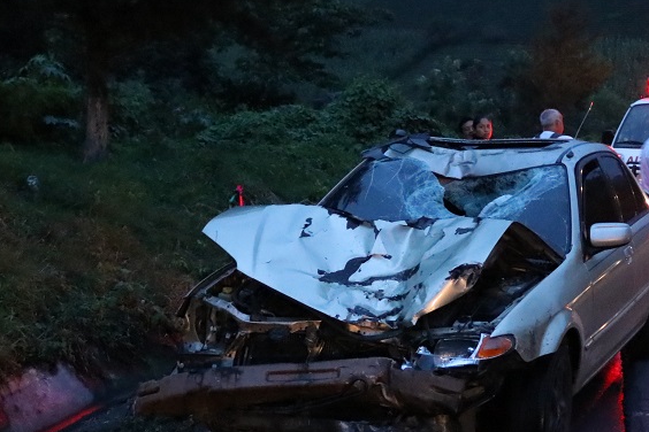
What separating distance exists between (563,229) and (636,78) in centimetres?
4726

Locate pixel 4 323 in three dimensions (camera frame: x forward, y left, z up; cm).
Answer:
(737, 207, -71)

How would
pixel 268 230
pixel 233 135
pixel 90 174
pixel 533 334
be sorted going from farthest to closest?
pixel 233 135 > pixel 90 174 > pixel 268 230 > pixel 533 334

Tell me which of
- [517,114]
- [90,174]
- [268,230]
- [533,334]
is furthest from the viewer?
[517,114]

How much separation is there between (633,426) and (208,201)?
7.07m

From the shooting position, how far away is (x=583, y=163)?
7102 millimetres

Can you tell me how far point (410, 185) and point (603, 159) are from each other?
1.55 metres

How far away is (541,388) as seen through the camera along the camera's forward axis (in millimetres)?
5364

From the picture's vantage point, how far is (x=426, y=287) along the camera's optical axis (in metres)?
5.45

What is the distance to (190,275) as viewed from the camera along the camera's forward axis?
9954mm

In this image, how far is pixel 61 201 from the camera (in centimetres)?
1043

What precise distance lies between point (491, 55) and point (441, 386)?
174 feet

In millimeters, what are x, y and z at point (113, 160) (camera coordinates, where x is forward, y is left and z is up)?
(13647, 2532, 666)

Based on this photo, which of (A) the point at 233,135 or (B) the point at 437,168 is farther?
(A) the point at 233,135

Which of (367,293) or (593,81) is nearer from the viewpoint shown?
(367,293)

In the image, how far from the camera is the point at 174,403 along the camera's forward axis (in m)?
5.41

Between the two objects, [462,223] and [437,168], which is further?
[437,168]

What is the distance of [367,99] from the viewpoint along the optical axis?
75.0 feet

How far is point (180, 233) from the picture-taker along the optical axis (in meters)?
11.0

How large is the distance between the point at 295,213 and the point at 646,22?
3011 inches

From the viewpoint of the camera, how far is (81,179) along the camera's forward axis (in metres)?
11.2

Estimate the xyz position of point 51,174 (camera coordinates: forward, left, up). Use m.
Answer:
(11.07, 2.64, 0.40)

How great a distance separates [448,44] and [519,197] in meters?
56.3
